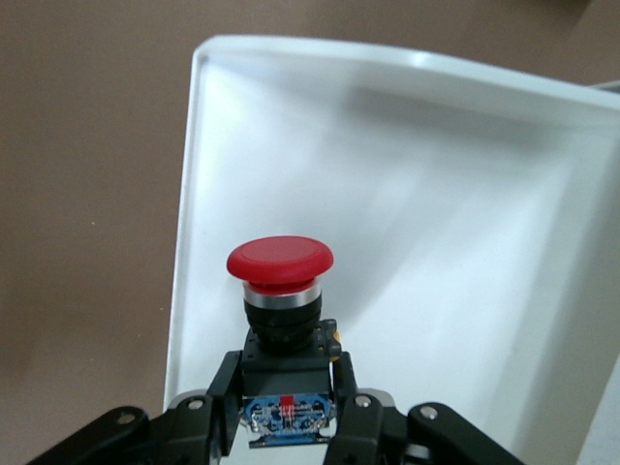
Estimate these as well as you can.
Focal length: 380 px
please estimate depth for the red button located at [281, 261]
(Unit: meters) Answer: Roughly 0.133 m
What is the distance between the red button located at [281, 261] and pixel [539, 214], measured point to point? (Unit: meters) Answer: Roughly 0.139 m
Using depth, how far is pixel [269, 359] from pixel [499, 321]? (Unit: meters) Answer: Roughly 0.139 m
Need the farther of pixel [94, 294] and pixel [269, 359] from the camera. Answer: Pixel [94, 294]
